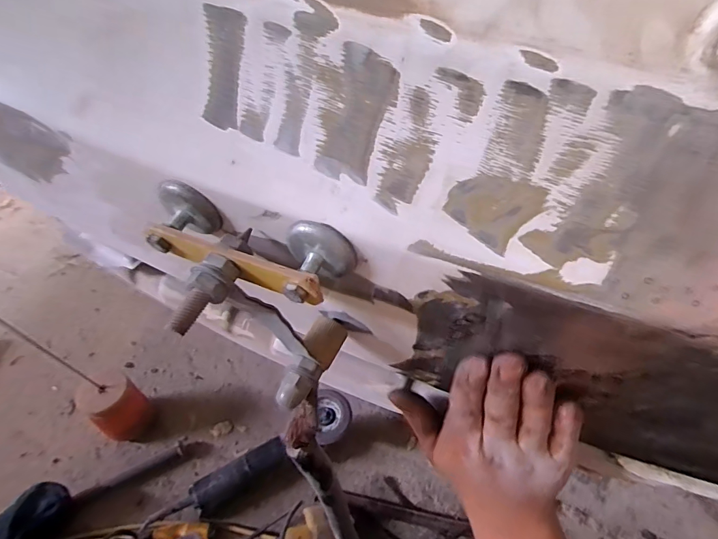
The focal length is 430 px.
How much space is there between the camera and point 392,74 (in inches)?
5.90

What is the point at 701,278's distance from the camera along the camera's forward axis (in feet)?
0.50

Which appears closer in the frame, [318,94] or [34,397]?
[318,94]

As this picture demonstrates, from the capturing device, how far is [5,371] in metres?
0.84

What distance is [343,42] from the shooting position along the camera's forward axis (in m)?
0.15

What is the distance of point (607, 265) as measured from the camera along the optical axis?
0.16m

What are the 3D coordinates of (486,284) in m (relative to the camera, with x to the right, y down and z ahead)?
(0.053, 0.006, 0.178)

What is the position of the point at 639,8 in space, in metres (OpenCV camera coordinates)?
(0.077, -0.071, 0.117)

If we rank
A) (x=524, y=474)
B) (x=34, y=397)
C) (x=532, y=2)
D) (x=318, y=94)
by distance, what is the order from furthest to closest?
1. (x=34, y=397)
2. (x=524, y=474)
3. (x=318, y=94)
4. (x=532, y=2)

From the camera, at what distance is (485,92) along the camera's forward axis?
0.466 feet

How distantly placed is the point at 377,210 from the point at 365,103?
0.140 feet

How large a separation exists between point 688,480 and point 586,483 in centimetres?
61.4

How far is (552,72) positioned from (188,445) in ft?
2.70

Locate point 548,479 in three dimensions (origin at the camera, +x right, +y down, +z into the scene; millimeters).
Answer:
(118, 131, 268)

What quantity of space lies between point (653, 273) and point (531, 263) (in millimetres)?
42

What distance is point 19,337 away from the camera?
0.89 m

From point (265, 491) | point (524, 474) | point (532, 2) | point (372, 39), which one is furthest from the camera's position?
point (265, 491)

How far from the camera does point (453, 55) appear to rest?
138 millimetres

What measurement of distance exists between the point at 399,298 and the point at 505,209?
2.81 inches

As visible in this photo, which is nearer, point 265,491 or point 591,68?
point 591,68

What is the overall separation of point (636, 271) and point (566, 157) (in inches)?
2.04

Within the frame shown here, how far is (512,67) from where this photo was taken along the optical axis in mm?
134
